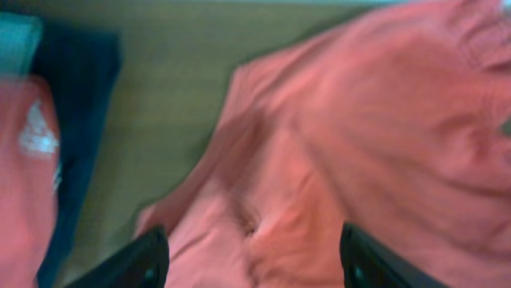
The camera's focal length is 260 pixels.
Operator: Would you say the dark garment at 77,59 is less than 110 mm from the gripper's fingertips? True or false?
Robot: False
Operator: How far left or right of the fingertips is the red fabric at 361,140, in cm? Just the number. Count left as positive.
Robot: -11.8
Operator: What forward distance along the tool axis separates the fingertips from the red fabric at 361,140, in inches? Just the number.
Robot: 7.6
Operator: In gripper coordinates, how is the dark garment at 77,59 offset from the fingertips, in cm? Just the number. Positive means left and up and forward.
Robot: (15.3, 4.1, 15.8)
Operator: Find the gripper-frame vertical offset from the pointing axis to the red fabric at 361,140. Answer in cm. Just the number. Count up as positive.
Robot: -5.1
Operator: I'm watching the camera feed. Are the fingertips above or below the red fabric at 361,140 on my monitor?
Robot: Below
